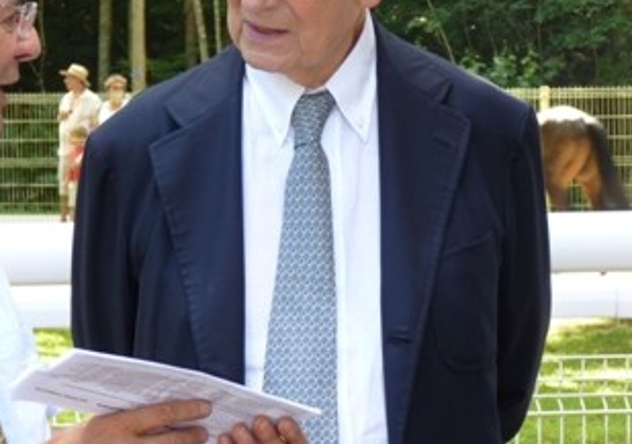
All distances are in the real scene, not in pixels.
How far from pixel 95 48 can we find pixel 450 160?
41910 mm

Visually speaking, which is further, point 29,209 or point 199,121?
point 29,209

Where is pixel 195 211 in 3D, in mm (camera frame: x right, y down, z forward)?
(-226, -19, 3583)

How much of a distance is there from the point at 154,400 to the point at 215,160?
816 mm

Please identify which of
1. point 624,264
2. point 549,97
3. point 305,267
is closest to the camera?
point 305,267

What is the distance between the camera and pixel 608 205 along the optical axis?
18325mm

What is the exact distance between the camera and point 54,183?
2939cm

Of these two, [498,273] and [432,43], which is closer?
[498,273]

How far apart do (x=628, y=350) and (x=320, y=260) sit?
10.2 m

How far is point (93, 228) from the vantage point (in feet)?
12.1

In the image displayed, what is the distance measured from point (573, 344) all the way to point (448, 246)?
10.9 metres

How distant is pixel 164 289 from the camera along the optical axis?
141 inches

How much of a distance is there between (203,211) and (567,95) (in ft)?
76.9

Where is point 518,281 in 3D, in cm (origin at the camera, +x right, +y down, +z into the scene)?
(41, 12, 383)

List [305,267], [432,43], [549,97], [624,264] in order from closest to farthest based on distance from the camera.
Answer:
[305,267] < [624,264] < [549,97] < [432,43]

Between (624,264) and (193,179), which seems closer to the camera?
(193,179)

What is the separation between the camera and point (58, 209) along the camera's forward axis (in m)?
28.7

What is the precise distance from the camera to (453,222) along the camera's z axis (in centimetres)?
363

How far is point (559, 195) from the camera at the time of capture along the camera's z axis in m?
18.0

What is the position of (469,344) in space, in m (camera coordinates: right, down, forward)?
(0.29, 0.23, 3.59)

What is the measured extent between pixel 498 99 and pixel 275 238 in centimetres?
55

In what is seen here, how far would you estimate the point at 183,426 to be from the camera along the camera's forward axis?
2990mm

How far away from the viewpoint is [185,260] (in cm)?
356
